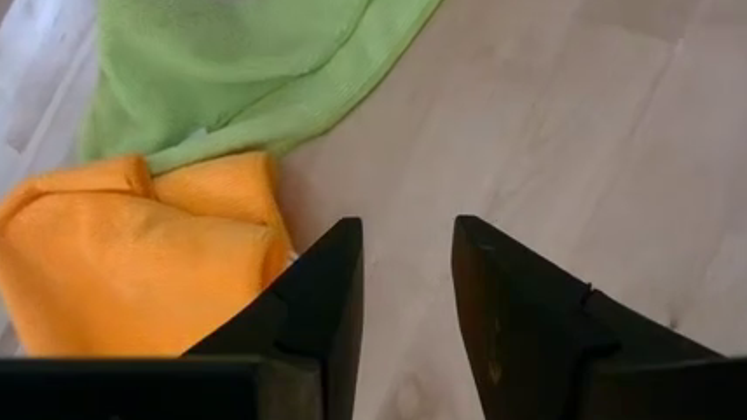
Suppose a robot must pull the orange towel at (130, 255), not push it, so it lines up with the image centre. Which side of the orange towel at (130, 255) should the gripper hold, left or right?

right

In normalised coordinates running from -1 at the left edge to +1 at the right edge, is the orange towel at (130, 255)'s horizontal coordinate positive or negative?

negative

